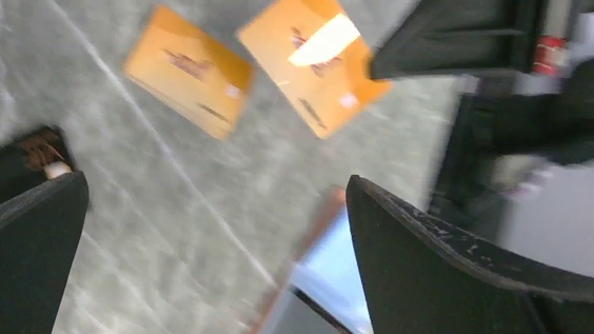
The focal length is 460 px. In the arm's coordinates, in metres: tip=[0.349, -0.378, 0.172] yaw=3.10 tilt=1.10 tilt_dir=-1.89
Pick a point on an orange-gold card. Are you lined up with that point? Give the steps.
Orange-gold card: pixel (193, 73)
Where the gripper would land if lowered vertically: (102, 188)
Error right in the picture ≈ 0.055 m
Error up in the picture ≈ 0.079 m
Picture right, in the arm's axes = (cos(yaw), sin(yaw)) = (cos(3.10), sin(3.10)) = (-0.999, 0.042)
Picture up, in the arm's axes = (-sin(yaw), cos(yaw)) = (-0.042, -0.999)
Move = error right × picture right + error up × picture up = 0.055 × (-0.999, 0.042) + 0.079 × (-0.042, -0.999) = (-0.058, -0.077) m
Goal = tip + move = (0.349, -0.378) + (-0.058, -0.077) = (0.291, -0.455) m
Distance to move = √((-0.058)² + (-0.077)²) = 0.096 m
Lined up (within 0.02 m)? 0.096 ≥ 0.02, so no
